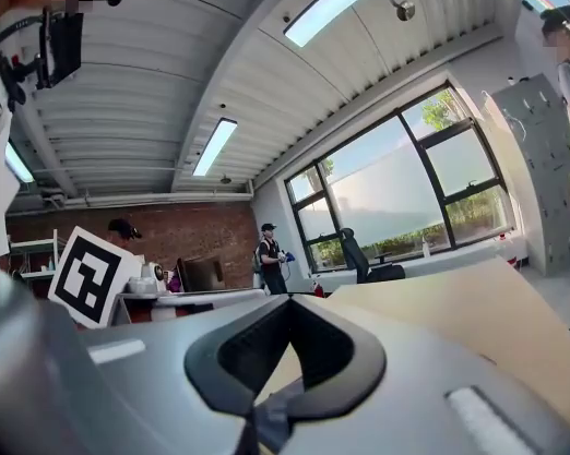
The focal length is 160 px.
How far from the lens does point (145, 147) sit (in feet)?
5.641

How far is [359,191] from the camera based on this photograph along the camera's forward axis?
250.4cm

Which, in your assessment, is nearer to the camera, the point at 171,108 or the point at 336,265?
the point at 171,108

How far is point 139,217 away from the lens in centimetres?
247.5

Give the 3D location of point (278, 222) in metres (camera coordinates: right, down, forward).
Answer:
(-0.129, -0.116, 3.522)

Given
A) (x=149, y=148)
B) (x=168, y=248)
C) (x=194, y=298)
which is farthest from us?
(x=168, y=248)

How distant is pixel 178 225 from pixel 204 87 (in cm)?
256.0

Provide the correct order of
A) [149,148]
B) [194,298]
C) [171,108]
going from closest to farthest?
[194,298] → [171,108] → [149,148]

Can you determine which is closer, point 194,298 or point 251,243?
point 194,298

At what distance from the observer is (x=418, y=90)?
136.3 centimetres

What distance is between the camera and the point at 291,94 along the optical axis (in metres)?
1.653

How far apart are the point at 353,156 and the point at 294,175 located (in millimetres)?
1334

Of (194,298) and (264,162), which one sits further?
(264,162)

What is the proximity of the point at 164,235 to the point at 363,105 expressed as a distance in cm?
395.0

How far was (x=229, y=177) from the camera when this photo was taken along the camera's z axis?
3359 millimetres

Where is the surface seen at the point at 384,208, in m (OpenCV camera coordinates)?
(1.522, -0.268, 2.249)

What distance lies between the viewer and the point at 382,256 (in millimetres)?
2020

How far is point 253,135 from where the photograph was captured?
7.520 ft

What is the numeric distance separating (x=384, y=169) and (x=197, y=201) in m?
3.534

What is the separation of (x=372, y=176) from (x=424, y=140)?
929 mm

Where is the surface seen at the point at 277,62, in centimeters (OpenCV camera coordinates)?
(-9.0, -162.9, 118.4)

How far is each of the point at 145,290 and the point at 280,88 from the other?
218.8 centimetres

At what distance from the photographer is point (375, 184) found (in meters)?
2.304
